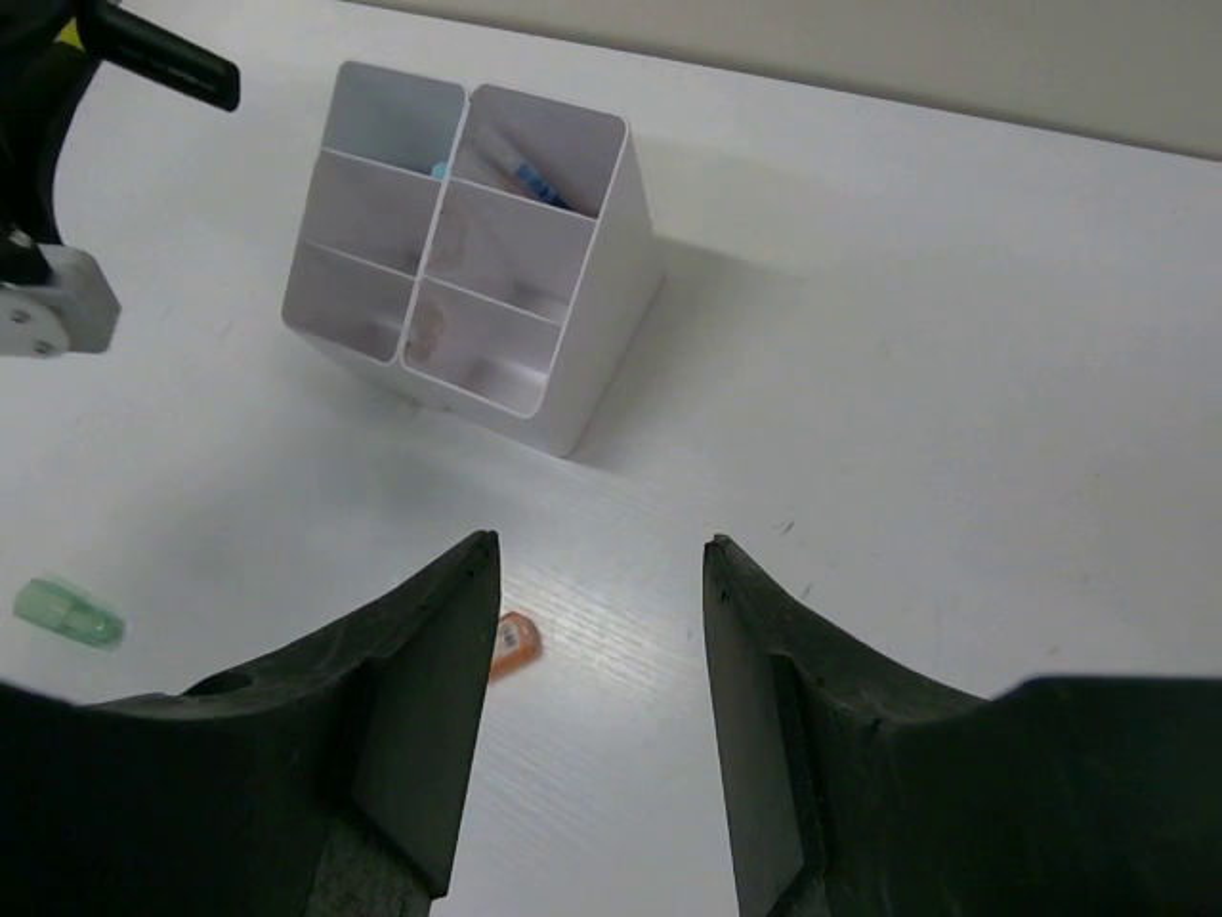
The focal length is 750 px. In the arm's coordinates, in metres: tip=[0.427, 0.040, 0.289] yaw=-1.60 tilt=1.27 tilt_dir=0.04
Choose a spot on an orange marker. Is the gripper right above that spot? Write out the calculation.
Orange marker: at (520, 644)
Spot straight below the gripper: (730, 680)
Gap right in the picture ≈ -0.114 m
Gap up in the picture ≈ 0.020 m
Picture right, in the arm's axes = (cos(yaw), sin(yaw)) = (cos(-1.60), sin(-1.60)) = (-0.029, -1.000)
Picture up, in the arm's axes = (-sin(yaw), cos(yaw)) = (1.000, -0.029)
Move = gap right × picture right + gap up × picture up = -0.114 × (-0.029, -1.000) + 0.020 × (1.000, -0.029) = (0.023, 0.113) m
New position = tip + move = (0.427, 0.040) + (0.023, 0.113) = (0.450, 0.153) m
Length of the move = √(0.023² + 0.113²) = 0.115 m
Lined up (within 0.02 m)? 0.115 ≥ 0.02, so no
